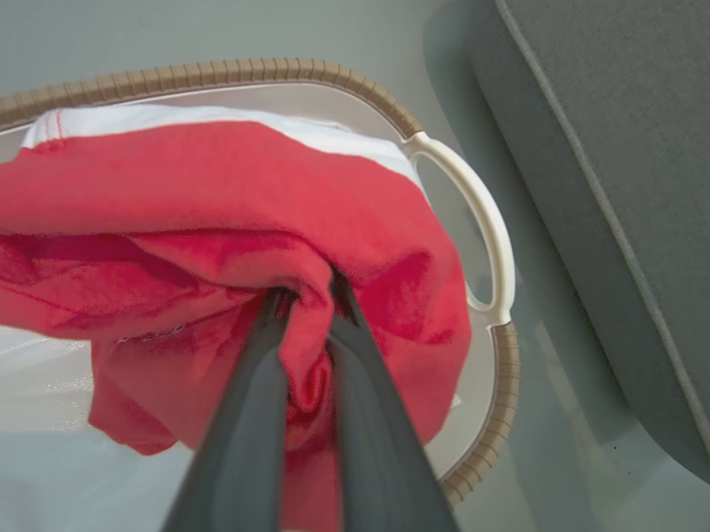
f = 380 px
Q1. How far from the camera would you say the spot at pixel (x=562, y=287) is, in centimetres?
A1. 46.2 centimetres.

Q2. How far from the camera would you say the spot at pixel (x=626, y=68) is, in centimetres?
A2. 28.7 centimetres.

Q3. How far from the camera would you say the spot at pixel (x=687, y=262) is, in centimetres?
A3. 30.4 centimetres.

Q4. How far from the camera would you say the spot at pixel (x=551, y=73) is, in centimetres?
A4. 33.0 centimetres.

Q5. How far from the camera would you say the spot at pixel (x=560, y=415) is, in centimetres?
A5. 42.6 centimetres.

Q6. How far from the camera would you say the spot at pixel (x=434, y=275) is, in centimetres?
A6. 9.7 centimetres.

